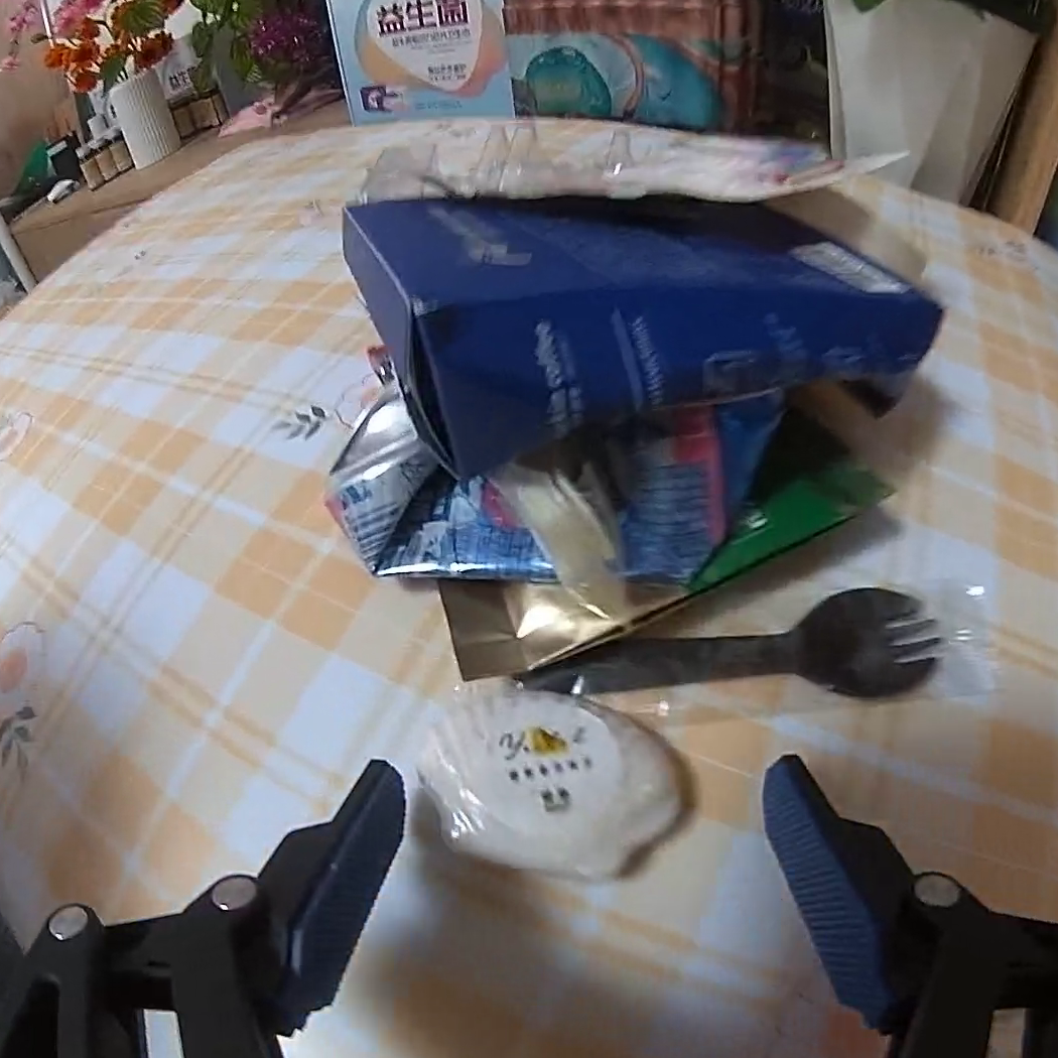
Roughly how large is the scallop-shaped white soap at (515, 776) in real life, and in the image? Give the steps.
Physical size ≈ 5.2 cm
Endpoints: (422, 758), (680, 809)
Apparent size = √((680 − 422)² + (809 − 758)²) = 263 px
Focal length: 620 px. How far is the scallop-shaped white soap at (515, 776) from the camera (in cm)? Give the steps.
Distance from the camera = focal length × physical size ÷ apparent size = 620 × 5.2 ÷ 263 = 12.3 cm
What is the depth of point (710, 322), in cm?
11.2
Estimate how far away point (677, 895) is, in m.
0.117
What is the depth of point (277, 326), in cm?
22.7
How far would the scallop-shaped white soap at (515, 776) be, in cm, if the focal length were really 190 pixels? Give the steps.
Distance from the camera = focal length × physical size ÷ apparent size = 190 × 5.2 ÷ 263 = 3.8 cm
